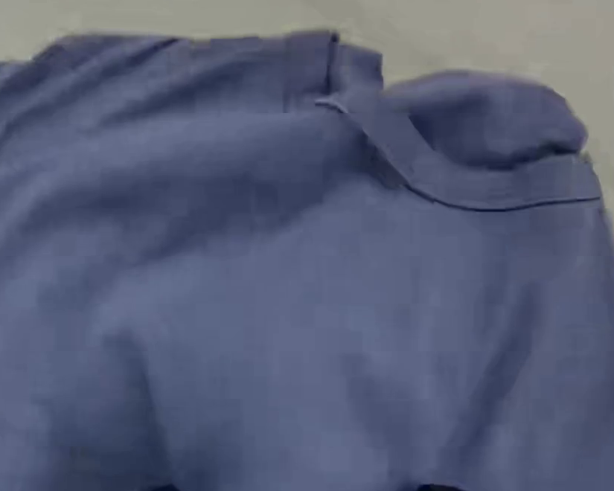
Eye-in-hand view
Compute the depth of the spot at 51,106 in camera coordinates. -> about 217 mm
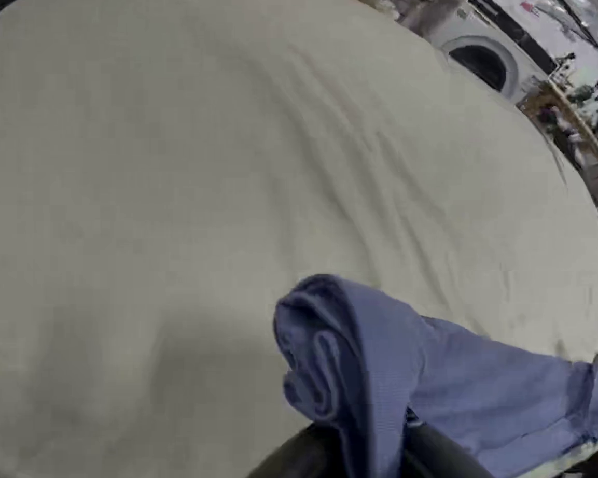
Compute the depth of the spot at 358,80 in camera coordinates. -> about 407 mm
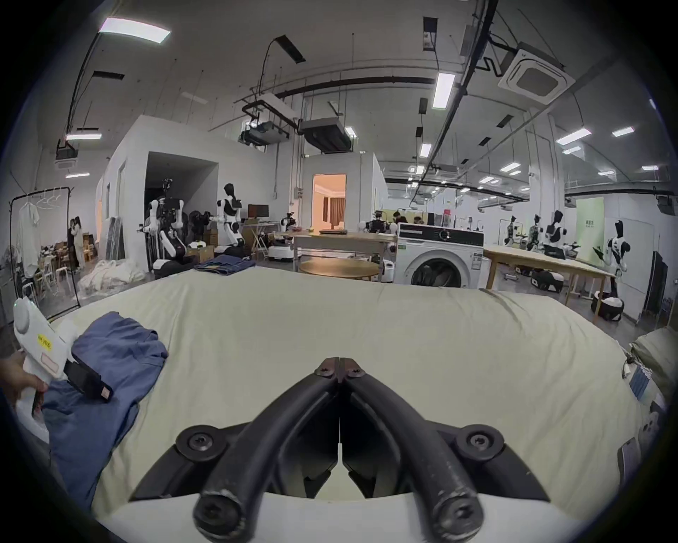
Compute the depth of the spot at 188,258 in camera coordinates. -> about 2355 mm
